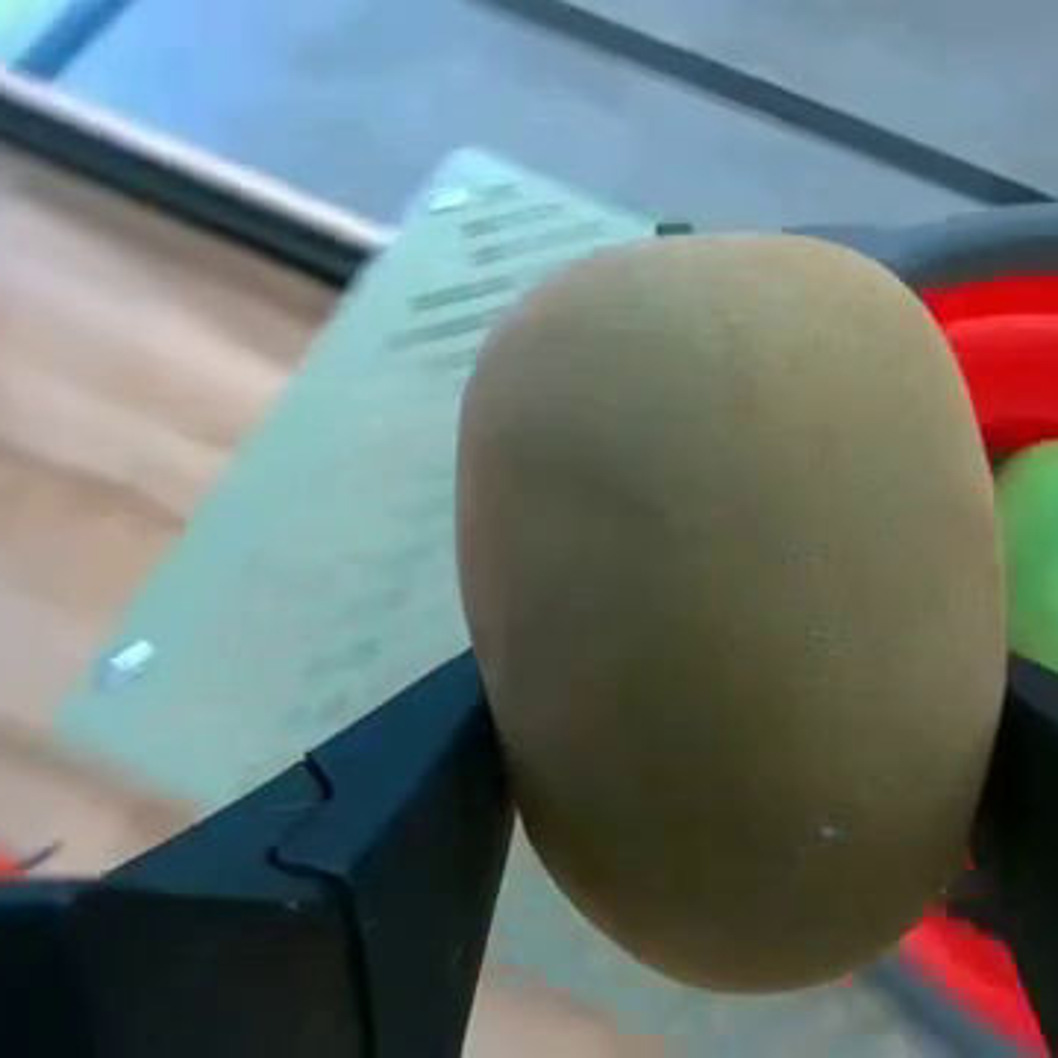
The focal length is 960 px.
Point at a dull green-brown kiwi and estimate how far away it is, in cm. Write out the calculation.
Pixel: (733, 583)
Edges: (691, 235), (777, 988)
Size in the image = sqrt((777 - 691)**2 + (988 - 235)**2) = 758 px
True size ~ 6.6 cm
Distance = focal length * true size / size in the image = 960 * 6.6 / 758 = 8.4 cm
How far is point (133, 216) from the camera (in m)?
0.458
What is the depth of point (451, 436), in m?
0.281
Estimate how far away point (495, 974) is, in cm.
34.9
